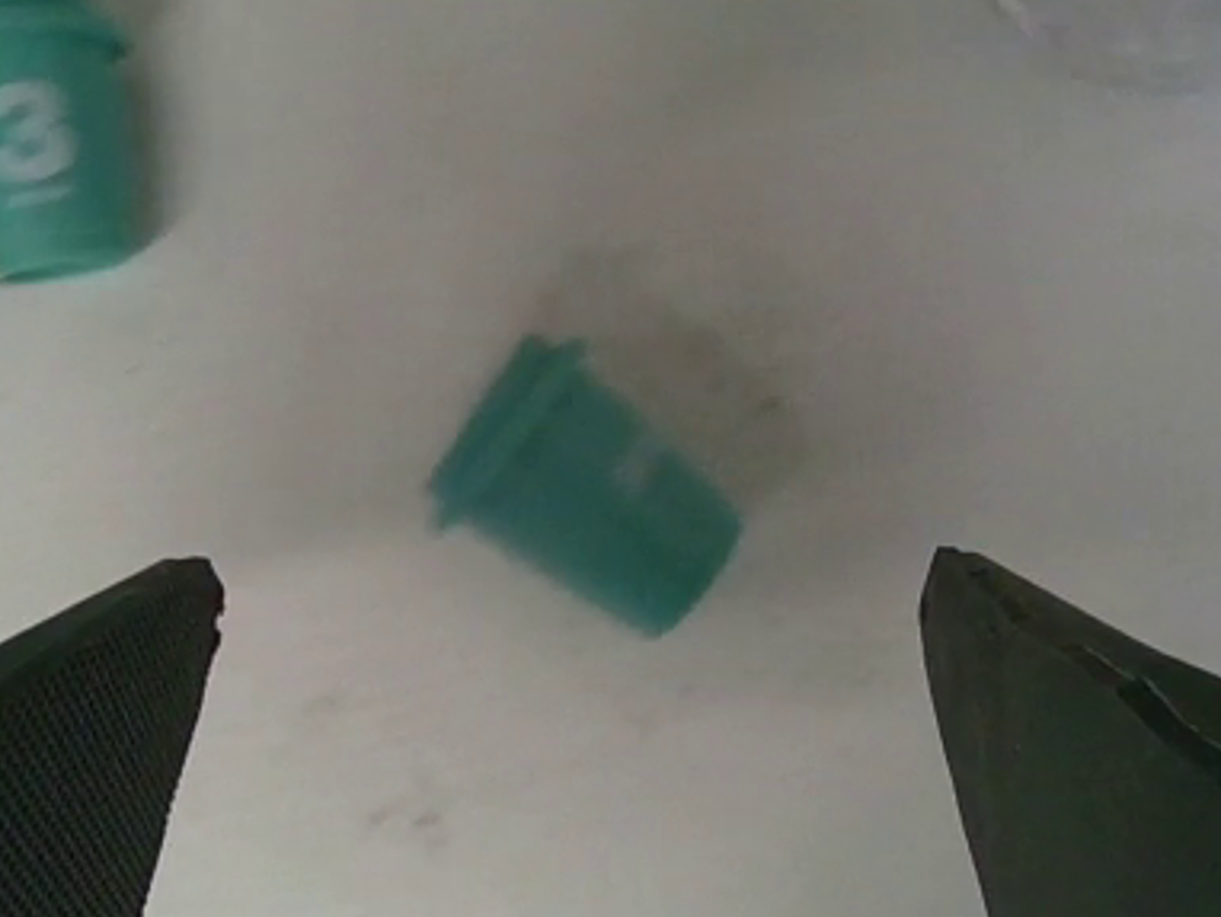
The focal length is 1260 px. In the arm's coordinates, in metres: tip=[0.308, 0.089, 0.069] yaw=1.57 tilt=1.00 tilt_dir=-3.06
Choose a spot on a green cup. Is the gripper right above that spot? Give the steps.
Green cup: pixel (554, 468)
Spot straight below the gripper: (562, 597)
Offset right in the image ≈ 0.000 m
Offset up in the image ≈ 0.018 m
Image right, in the arm's axes = (cos(yaw), sin(yaw)) = (cos(1.57), sin(1.57)) = (0.001, 1.000)
Image up, in the arm's axes = (-sin(yaw), cos(yaw)) = (-1.000, 0.001)
Move = offset right * image right + offset up * image up = 0.000 * (0.001, 1.000) + 0.018 * (-1.000, 0.001) = (-0.018, 0.000) m
Target = tip + move = (0.308, 0.089) + (-0.018, 0.000) = (0.290, 0.089) m
Length of the move = sqrt((-0.018)^2 + 0.000^2) = 0.018 m
Lined up (within 0.02 m)? 0.018 < 0.02, so yes
